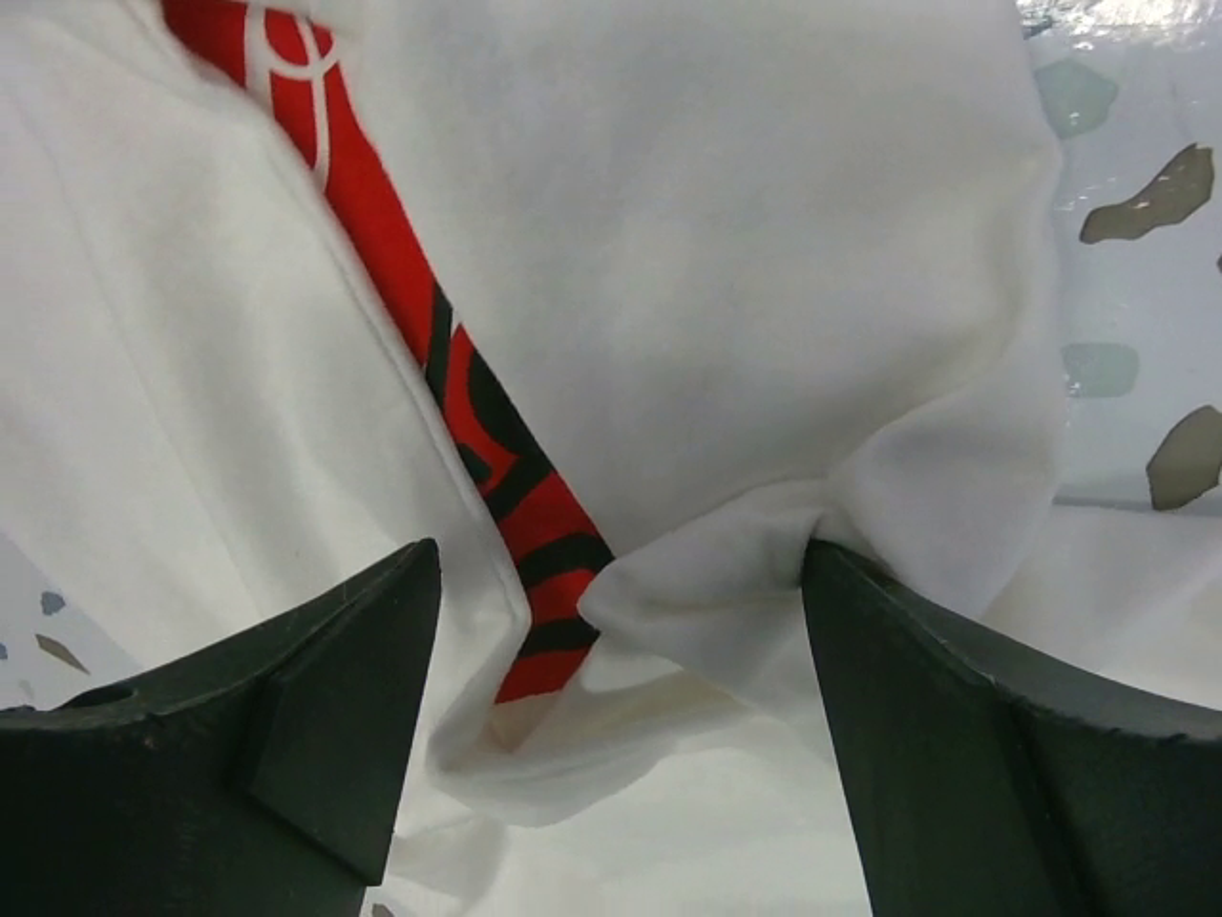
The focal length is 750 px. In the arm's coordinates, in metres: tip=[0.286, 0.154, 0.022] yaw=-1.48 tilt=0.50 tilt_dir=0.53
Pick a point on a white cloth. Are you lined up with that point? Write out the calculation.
White cloth: pixel (736, 237)
Spot straight below the gripper: (619, 560)
Gap right in the picture ≈ 0.019 m
Gap up in the picture ≈ 0.062 m
Picture right, in the arm's axes = (cos(yaw), sin(yaw)) = (cos(-1.48), sin(-1.48)) = (0.091, -0.996)
Picture up, in the arm's axes = (-sin(yaw), cos(yaw)) = (0.996, 0.091)
Move = gap right × picture right + gap up × picture up = 0.019 × (0.091, -0.996) + 0.062 × (0.996, 0.091) = (0.063, -0.013) m
Goal = tip + move = (0.286, 0.154) + (0.063, -0.013) = (0.349, 0.141) m
Length of the move = √(0.063² + (-0.013)²) = 0.064 m
Lined up (within 0.02 m)? 0.064 ≥ 0.02, so no
